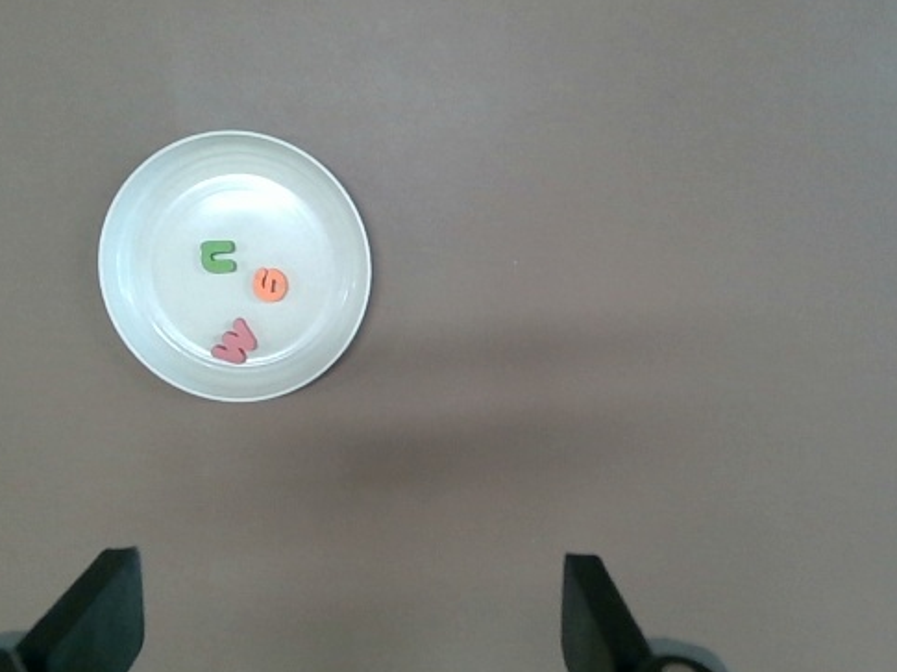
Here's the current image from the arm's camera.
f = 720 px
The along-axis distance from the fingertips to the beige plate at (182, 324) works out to 15.1 in.
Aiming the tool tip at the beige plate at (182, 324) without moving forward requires 6.1 in to the left and 0.1 in up.
